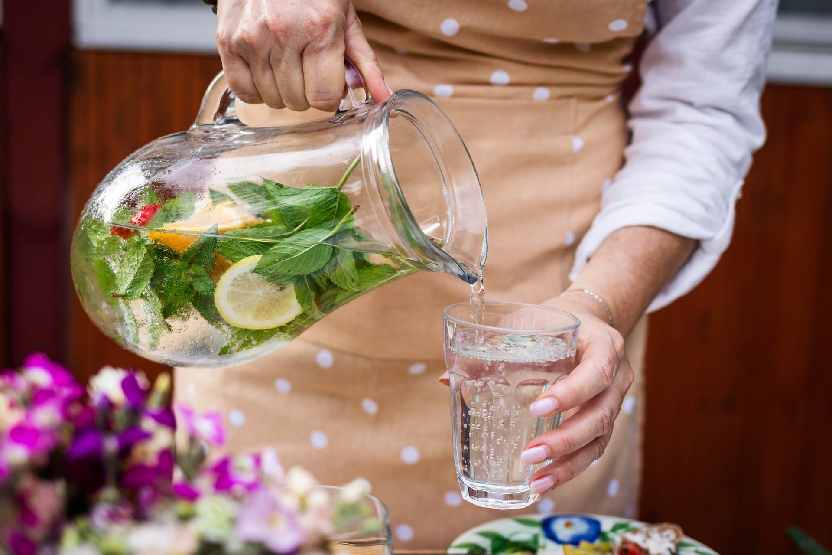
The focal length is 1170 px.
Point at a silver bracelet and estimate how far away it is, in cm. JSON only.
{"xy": [596, 298], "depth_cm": 80.0}
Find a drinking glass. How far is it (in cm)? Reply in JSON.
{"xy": [502, 392], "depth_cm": 68.6}
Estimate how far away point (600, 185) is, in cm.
94.1
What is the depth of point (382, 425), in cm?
93.3
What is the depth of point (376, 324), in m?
0.895
